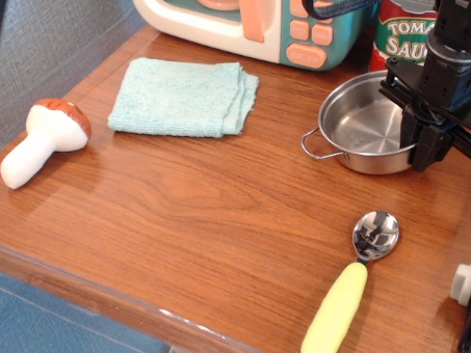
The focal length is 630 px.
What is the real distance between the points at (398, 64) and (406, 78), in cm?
1.5
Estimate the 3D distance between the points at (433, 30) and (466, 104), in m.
0.058
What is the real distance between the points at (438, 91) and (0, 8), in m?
0.339
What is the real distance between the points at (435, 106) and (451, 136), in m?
0.028
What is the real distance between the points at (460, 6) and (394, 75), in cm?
9.8
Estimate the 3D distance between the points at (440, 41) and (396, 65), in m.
0.059
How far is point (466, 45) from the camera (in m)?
0.390
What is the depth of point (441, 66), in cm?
41.3
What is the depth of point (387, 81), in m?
0.476
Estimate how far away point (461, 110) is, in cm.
43.0
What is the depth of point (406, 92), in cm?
46.8
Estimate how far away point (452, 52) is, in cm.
39.8
